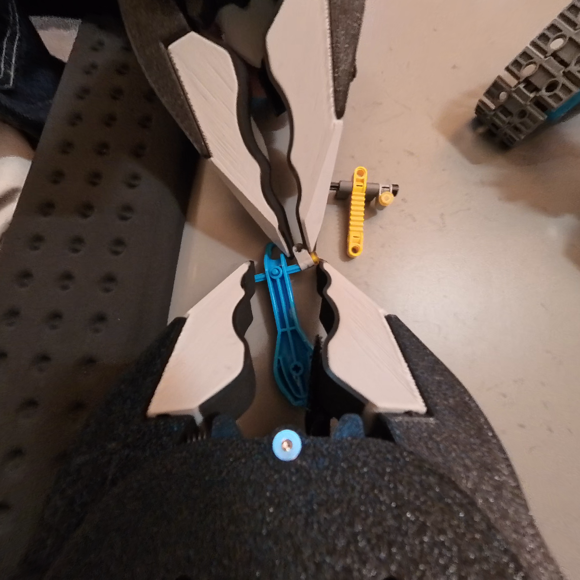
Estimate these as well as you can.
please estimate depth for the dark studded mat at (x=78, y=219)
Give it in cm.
14.2cm

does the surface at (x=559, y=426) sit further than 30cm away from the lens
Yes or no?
no

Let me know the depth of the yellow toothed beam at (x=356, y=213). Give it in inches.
5.9in

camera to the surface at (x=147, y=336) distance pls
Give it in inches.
5.3in

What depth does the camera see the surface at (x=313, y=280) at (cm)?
15.3cm

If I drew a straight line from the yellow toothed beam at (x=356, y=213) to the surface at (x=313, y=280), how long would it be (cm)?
4.9cm

